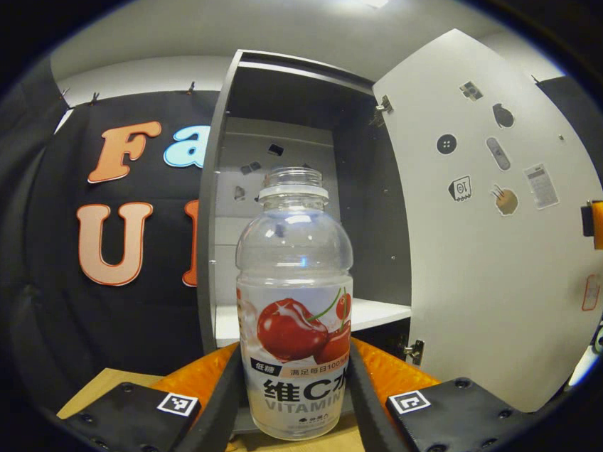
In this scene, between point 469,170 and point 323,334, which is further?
point 469,170

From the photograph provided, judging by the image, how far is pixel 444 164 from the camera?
31.3 centimetres

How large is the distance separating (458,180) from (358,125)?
0.382 m

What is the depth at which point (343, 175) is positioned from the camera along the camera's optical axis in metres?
0.663

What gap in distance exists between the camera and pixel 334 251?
0.355ft

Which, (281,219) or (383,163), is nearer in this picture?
(281,219)

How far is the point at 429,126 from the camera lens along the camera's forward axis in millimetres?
334

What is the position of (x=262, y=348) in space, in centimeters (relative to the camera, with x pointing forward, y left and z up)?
(9.2, 1.8, -6.6)

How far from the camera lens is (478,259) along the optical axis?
0.816 ft

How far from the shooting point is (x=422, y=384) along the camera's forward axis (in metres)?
0.069

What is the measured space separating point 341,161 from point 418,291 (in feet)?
1.599

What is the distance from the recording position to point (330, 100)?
1.742 feet

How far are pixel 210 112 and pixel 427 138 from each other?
0.874 meters

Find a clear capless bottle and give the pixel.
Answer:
(294, 315)

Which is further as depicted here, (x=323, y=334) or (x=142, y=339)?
(x=142, y=339)

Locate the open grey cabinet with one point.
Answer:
(237, 185)

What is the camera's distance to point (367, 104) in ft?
1.681

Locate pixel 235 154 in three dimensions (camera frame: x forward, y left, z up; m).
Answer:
(0.619, 0.192, 0.241)

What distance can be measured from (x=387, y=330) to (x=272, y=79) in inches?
26.94
